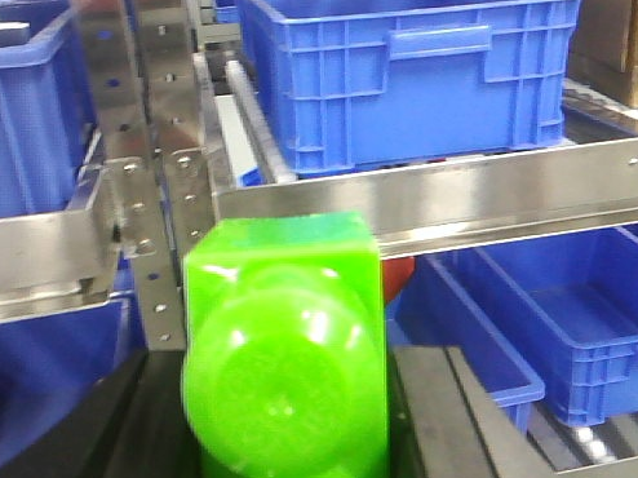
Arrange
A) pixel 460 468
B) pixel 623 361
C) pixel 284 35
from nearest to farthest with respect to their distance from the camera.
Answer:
pixel 460 468 → pixel 284 35 → pixel 623 361

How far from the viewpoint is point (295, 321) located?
0.273 feet

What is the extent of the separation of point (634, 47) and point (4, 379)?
1.088 metres

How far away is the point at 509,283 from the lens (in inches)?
45.48

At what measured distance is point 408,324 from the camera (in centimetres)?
138.9

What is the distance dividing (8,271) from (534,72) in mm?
586

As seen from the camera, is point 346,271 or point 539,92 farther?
point 539,92

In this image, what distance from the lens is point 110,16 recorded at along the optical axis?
0.597m

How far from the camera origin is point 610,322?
4.245 ft

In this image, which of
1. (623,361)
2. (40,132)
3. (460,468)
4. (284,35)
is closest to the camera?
(460,468)

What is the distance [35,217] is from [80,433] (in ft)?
1.855

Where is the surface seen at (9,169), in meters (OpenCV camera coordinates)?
(-0.276, -0.062, 0.558)

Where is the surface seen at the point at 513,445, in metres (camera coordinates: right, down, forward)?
(0.024, 0.025, 0.082)

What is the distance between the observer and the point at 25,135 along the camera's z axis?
0.555m

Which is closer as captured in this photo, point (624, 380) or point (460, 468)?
point (460, 468)

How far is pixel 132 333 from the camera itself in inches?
43.30

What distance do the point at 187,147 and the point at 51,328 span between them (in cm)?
59.0

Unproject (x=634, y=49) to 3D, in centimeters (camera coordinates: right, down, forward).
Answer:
(39.3, -23.7, 81.9)

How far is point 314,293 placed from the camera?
0.285 feet

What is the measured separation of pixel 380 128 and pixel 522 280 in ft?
2.660

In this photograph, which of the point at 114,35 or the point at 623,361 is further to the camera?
the point at 623,361

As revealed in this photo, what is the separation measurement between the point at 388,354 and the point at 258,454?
0.027 metres

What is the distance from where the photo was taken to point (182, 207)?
0.675m
